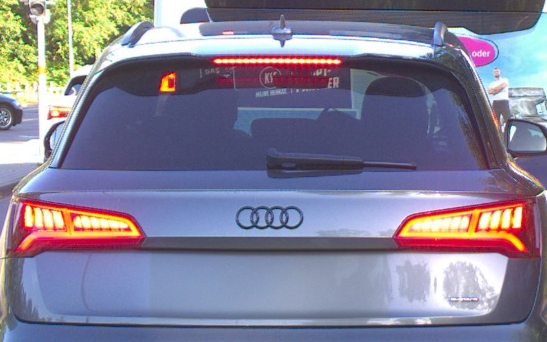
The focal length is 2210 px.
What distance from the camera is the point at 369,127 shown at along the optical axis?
267 inches

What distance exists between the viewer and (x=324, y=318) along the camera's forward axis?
258 inches

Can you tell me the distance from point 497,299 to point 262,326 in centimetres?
71

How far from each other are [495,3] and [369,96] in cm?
552

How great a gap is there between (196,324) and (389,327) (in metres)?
0.57

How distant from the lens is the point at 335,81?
697 centimetres

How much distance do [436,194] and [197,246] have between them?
0.73 m

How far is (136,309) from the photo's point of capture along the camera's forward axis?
669 centimetres

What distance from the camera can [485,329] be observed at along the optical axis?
260 inches

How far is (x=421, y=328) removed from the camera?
6.59 metres

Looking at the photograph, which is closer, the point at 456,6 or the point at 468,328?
the point at 468,328

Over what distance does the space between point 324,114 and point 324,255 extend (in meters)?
0.42

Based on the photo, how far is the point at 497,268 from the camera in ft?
21.8

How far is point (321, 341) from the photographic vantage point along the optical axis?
6526 millimetres

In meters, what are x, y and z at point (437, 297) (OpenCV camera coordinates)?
(0.49, 0.37, 6.59)

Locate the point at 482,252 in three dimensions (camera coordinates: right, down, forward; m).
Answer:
(0.63, 0.24, 6.62)

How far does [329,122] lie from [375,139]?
178 mm

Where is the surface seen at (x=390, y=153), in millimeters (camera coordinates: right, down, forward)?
(352, -50, 6664)

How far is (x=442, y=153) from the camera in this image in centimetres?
732

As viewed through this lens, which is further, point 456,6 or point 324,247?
point 456,6
